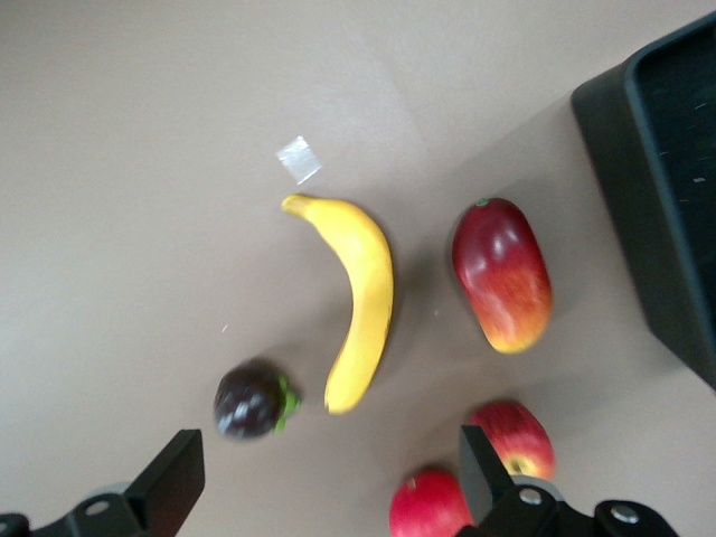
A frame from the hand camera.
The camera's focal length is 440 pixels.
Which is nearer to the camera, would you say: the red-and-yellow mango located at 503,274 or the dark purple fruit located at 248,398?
the red-and-yellow mango
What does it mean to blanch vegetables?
Boil them briefly, then cool them in ice water
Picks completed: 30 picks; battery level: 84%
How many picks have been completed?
30 picks
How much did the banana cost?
I can't tell what the banana cost from a photo.
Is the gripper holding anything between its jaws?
No, the jaws are apart with nothing gripped between them.
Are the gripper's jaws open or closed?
Wide open
